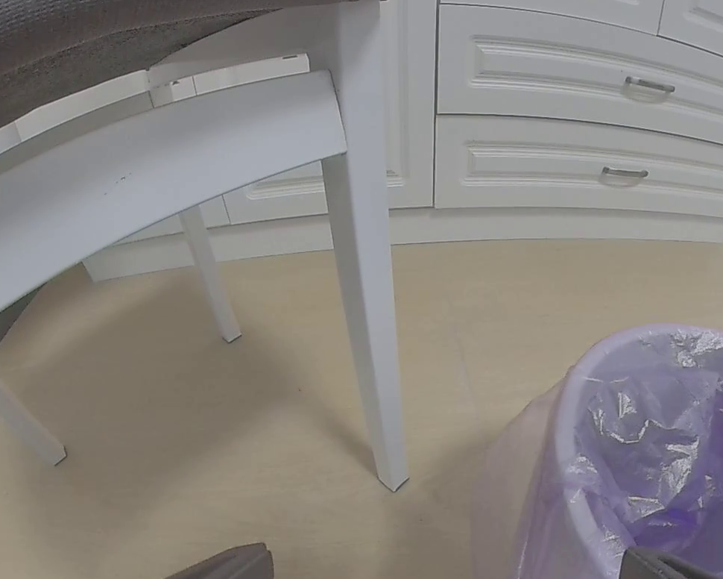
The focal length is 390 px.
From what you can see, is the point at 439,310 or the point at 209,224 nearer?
the point at 439,310

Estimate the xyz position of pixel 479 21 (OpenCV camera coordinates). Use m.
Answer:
(0.167, -0.438, 0.551)

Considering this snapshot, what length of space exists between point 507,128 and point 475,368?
17.40 inches

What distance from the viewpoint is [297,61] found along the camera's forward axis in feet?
2.021

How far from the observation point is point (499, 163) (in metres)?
0.698

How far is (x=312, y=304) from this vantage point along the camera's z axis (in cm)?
67.9

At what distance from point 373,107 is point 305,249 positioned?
65.6 cm

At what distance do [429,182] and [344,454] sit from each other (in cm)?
51.8

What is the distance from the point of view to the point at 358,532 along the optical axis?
0.348 meters

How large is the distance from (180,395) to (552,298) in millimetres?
626

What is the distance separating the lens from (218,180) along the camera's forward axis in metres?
0.152

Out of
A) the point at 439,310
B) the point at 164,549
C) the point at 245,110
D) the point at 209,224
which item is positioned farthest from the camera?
the point at 209,224

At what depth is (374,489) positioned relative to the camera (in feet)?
1.269

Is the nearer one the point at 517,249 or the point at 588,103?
the point at 588,103

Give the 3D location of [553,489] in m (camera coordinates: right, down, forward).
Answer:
(0.087, 0.091, 0.147)

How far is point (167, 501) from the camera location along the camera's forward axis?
0.403 m

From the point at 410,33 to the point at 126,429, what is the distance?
725mm

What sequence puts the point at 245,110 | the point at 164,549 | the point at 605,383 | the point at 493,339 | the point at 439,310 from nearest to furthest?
the point at 245,110, the point at 605,383, the point at 164,549, the point at 493,339, the point at 439,310

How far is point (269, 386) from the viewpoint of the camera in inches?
21.02

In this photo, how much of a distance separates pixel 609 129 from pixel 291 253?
68.1 cm

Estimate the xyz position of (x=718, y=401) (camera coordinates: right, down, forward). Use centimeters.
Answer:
(25.1, 7.0, 19.2)

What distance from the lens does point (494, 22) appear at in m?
0.550

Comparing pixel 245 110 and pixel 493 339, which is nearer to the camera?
pixel 245 110
